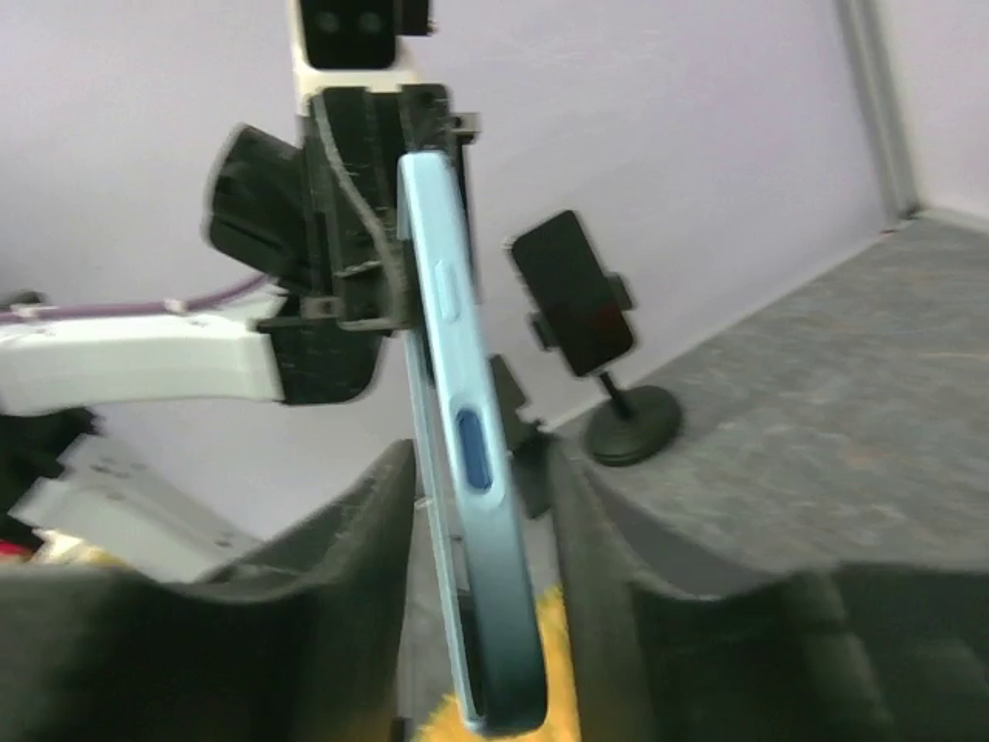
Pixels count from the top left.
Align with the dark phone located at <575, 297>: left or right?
Right.
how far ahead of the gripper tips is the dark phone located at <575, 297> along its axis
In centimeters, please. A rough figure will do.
Approx. 32 centimeters.
